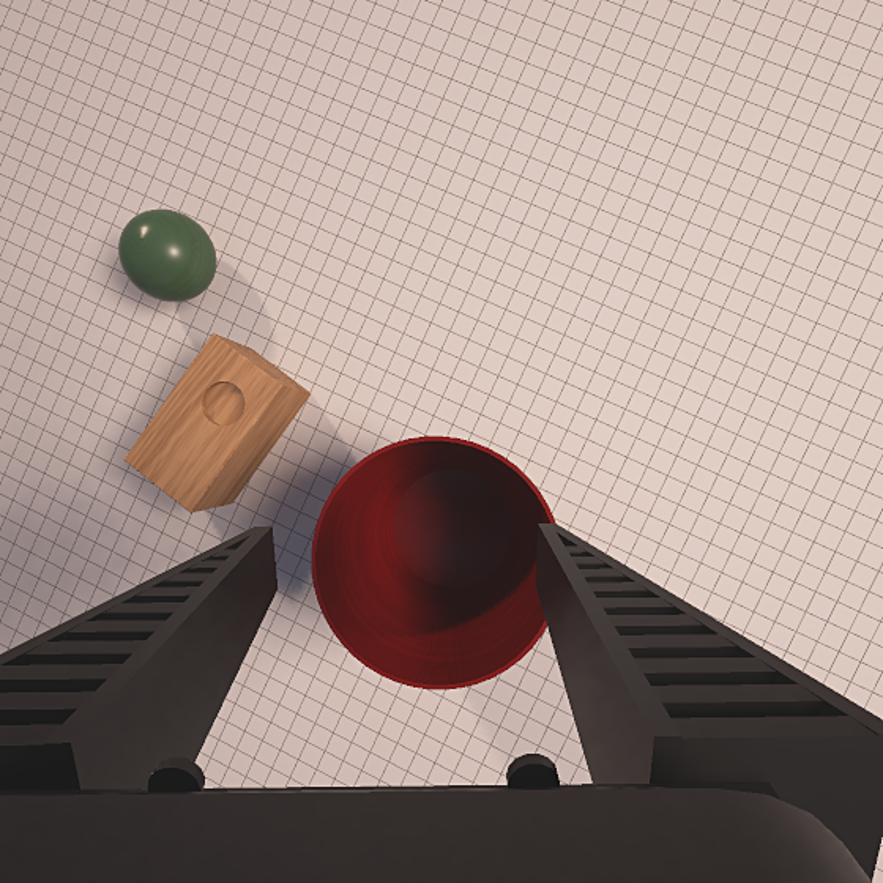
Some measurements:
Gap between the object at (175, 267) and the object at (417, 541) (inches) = 4.7
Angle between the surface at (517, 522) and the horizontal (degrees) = 75
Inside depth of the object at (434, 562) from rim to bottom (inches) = 2.9
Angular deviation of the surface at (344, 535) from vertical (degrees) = 8
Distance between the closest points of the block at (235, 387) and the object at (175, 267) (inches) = 1.1
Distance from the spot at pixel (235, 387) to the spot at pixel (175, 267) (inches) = 2.3
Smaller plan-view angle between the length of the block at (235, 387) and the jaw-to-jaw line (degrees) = 53
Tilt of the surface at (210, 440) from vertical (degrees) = 90
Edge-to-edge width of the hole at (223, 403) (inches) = 0.7
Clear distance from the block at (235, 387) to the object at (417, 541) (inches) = 2.1
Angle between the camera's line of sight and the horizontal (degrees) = 85
